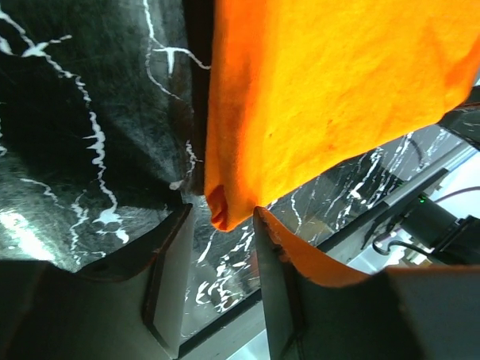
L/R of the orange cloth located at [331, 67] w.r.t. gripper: right
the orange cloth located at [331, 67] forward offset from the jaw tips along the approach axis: 39 mm
